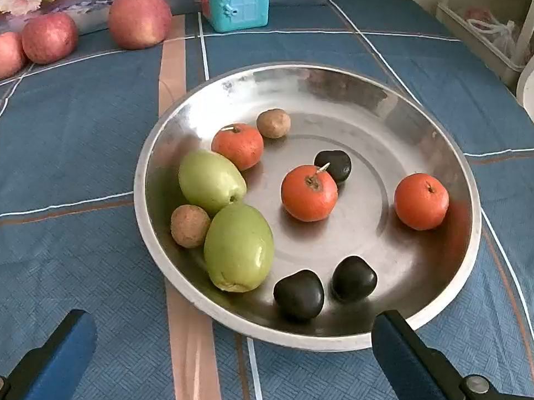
Jaw opening for the dark fruit at <299, 295>? (Unit: cm) Answer in a sentence.
To grasp the dark fruit at <299, 295>, the gripper must open about 2.6 centimetres.
camera to the silver plate distance pls
(Unit: cm) Answer in a sentence.
Measured from the camera, the silver plate is 25.4 centimetres away.
